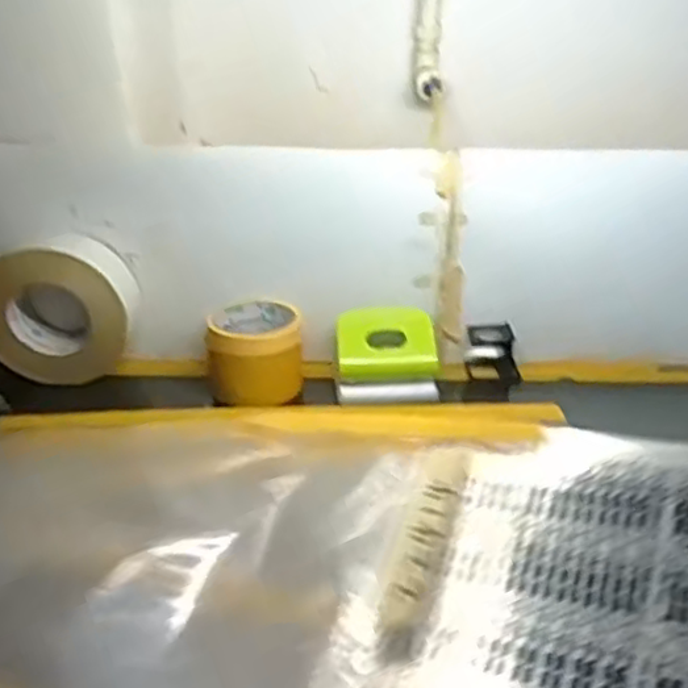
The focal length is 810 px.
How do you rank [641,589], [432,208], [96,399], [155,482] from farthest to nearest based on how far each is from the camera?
[96,399], [432,208], [155,482], [641,589]

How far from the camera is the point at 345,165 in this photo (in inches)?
31.88

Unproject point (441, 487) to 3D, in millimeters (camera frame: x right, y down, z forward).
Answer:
(55, 81, 453)

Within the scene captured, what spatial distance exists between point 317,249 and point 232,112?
0.25 metres

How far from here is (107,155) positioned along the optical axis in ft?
2.67

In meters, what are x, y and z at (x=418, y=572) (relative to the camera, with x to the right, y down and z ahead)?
(0.038, 0.117, 0.411)

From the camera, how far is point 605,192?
86.3cm

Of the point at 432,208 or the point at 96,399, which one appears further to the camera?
the point at 96,399

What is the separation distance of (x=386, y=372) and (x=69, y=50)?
0.42 meters

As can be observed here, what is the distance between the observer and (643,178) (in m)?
0.84

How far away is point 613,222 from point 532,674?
615 mm

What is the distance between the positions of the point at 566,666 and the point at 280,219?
1.869 feet

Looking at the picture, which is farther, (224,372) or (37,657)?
(224,372)

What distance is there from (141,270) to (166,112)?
0.24m

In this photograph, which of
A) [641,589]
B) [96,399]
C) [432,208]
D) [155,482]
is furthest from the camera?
[96,399]

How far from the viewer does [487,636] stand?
1.271ft

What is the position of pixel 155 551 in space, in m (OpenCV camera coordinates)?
(-0.107, 0.119, 0.468)

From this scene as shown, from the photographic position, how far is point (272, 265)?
85.2 cm

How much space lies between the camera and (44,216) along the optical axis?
0.82 metres

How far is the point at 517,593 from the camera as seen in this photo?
40.5 centimetres

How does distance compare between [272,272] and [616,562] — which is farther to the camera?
[272,272]

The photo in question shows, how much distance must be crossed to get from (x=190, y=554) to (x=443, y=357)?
459 millimetres

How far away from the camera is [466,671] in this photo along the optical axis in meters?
0.38
